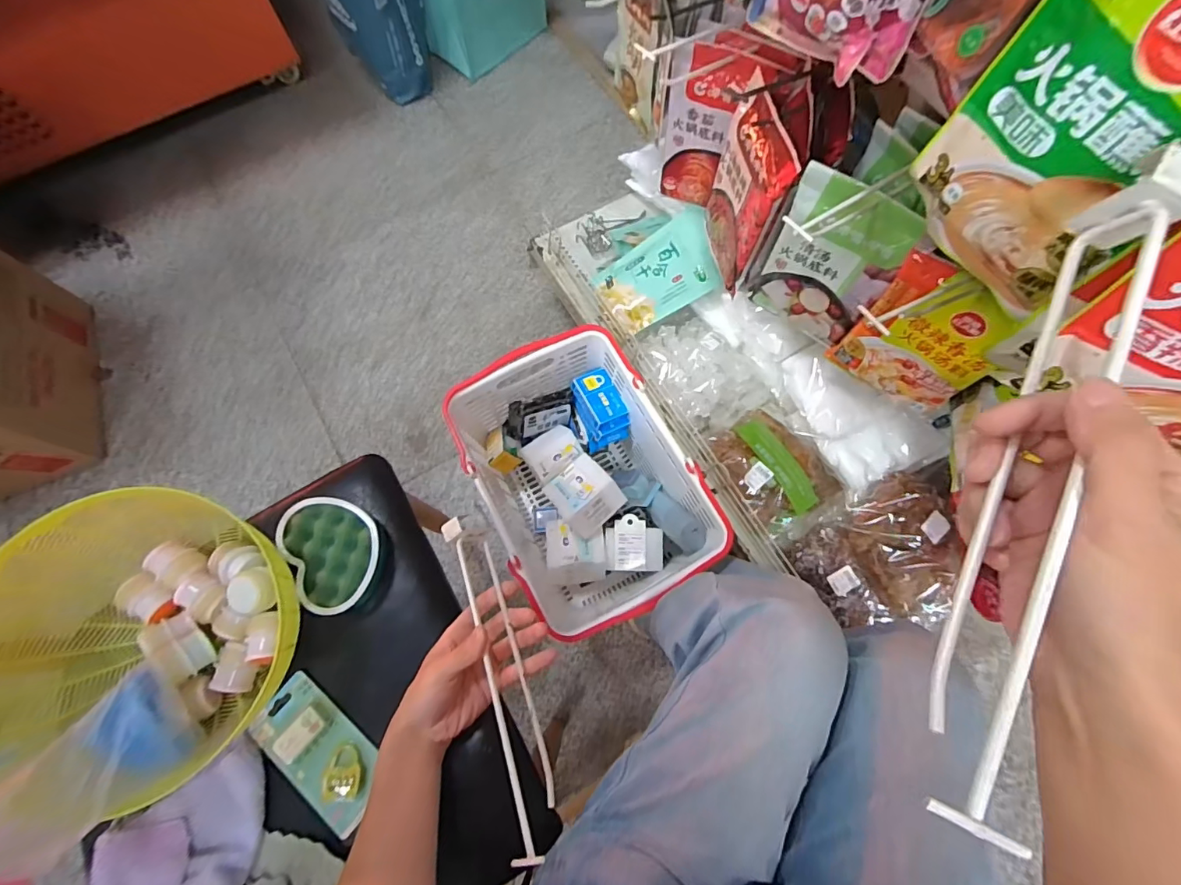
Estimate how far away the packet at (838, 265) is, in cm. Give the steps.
Edge pixels: (876, 188), (792, 325)
Real size ≈ 20.1 cm
Apparent size = sqrt((876 - 792)^2 + (325 - 188)^2) = 161 px
Focal length ≈ 500 px
Depth = focal length * real size / apparent size = 500 * 20.1 / 161 = 62.4 cm
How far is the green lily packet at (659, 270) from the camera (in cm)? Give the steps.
Edge pixels: (602, 298), (709, 241)
Real size ≈ 21.1 cm
Apparent size = sqrt((709 - 602)^2 + (298 - 241)^2) = 121 px
Depth = focal length * real size / apparent size = 500 * 21.1 / 121 = 87.2 cm
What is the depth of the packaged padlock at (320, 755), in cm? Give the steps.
Edge pixels: (269, 702), (364, 808)
Real size ≈ 13.4 cm
Apparent size = sqrt((364 - 269)^2 + (808 - 702)^2) = 142 px
Depth = focal length * real size / apparent size = 500 * 13.4 / 142 = 47.2 cm
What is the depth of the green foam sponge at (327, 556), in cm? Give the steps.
Edge pixels: (325, 496), (325, 616)
Real size ≈ 12.5 cm
Apparent size = 616 - 496 = 120 px
Depth = focal length * real size / apparent size = 500 * 12.5 / 120 = 52.1 cm
